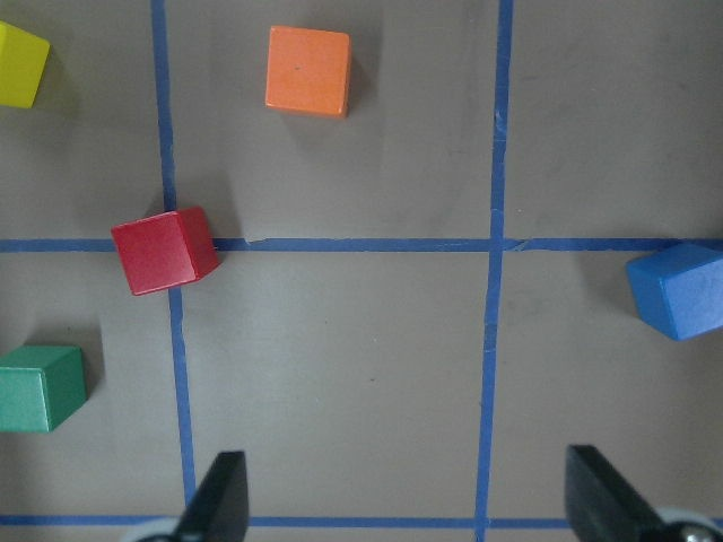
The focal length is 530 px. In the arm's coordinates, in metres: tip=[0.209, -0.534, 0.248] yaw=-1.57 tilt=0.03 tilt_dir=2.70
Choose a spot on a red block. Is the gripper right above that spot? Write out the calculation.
Red block: at (166, 251)
Where the gripper would land: (383, 302)
Gap right in the image ≈ -0.145 m
Gap up in the image ≈ 0.048 m
Image right, in the arm's axes = (cos(yaw), sin(yaw)) = (cos(-1.57), sin(-1.57)) = (0.001, -1.000)
Image up, in the arm's axes = (-sin(yaw), cos(yaw)) = (1.000, 0.001)
Move = gap right · image right + gap up · image up = -0.145 · (0.001, -1.000) + 0.048 · (1.000, 0.001) = (0.048, 0.145) m
New position = tip + move = (0.209, -0.534) + (0.048, 0.145) = (0.257, -0.389) m
Length of the move = √(0.048² + 0.145²) = 0.153 m
Lined up (within 0.02 m)? 0.153 ≥ 0.02, so no
